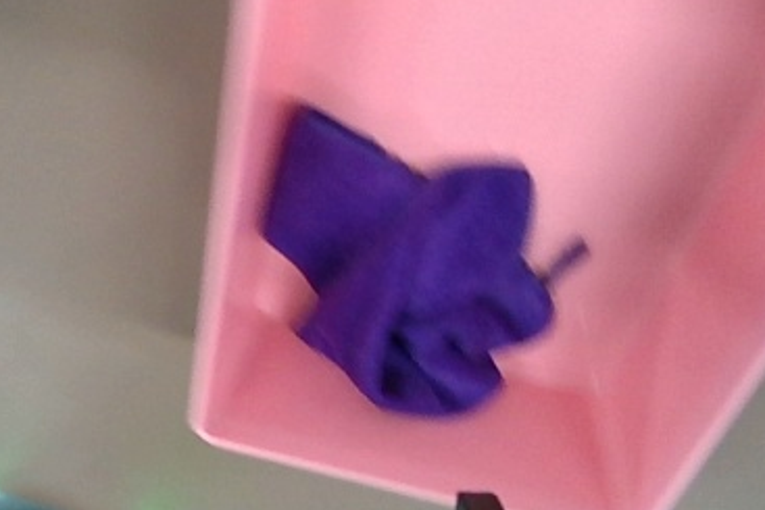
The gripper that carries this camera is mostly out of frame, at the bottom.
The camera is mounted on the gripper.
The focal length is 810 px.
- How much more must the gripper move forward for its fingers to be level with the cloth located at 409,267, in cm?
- 26.3cm
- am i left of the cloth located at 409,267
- Yep
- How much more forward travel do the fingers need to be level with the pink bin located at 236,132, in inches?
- 6.7in
